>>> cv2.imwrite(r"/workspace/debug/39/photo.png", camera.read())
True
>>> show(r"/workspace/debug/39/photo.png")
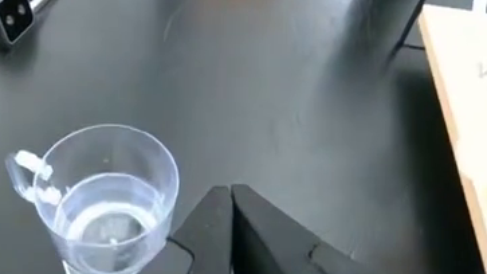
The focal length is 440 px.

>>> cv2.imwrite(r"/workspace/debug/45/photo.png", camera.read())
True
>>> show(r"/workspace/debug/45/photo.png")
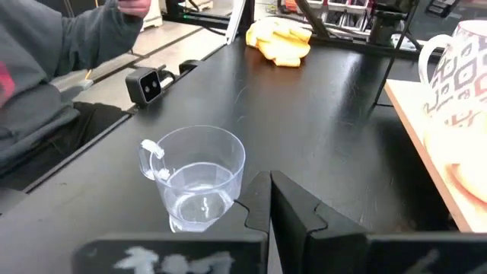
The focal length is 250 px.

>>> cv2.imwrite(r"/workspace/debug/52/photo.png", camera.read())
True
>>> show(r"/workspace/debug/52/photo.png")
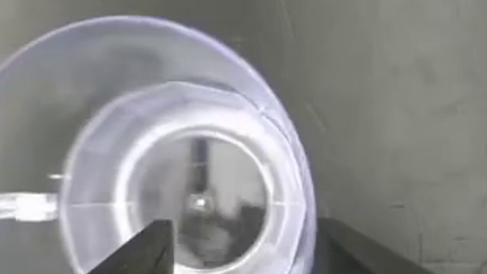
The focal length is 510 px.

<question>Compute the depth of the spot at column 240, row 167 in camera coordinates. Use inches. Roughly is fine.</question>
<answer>6 inches.</answer>
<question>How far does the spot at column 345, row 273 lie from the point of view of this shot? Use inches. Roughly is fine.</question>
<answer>4 inches.</answer>
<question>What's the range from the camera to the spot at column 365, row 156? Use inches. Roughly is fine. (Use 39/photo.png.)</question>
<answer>14 inches.</answer>
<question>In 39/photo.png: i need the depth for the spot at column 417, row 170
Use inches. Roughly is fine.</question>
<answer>14 inches.</answer>
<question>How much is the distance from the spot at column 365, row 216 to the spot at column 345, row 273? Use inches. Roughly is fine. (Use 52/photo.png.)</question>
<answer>3 inches.</answer>
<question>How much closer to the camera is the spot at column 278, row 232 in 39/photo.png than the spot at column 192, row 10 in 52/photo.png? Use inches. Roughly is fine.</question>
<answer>4 inches.</answer>
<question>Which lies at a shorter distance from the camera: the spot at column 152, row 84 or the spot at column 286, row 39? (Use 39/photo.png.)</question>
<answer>The spot at column 152, row 84.</answer>
